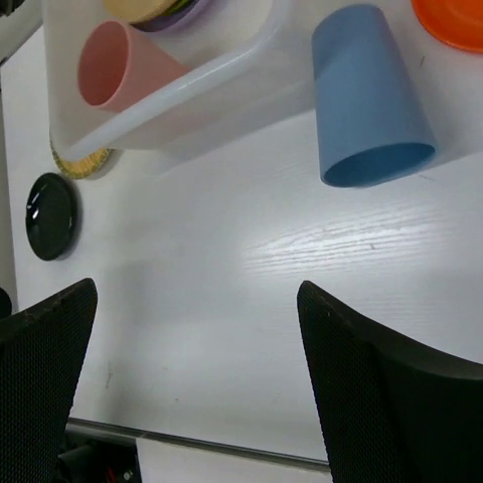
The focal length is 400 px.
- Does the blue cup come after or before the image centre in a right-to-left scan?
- Before
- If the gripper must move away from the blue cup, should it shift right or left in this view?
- Left
